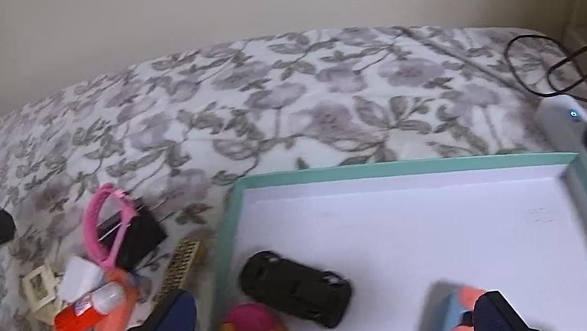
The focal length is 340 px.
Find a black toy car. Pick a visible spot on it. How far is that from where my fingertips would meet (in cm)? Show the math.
Where the fingertips would meet: pixel (334, 285), depth ≈ 12.9 cm
Black toy car: pixel (297, 289), depth ≈ 20.0 cm
Ahead = object depth - fingertip depth = 20.0 - 12.9 = 7.1 cm
Right of the fingertips ≈ -2.2 cm
Down from the fingertips ≈ 2.3 cm
Total distance = √(ahead² + right² + down²) = √(7.1² + (-2.2)² + 2.3²) = 7.8 cm
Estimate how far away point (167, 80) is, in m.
0.433
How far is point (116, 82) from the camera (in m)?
0.469
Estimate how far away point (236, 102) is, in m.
0.368
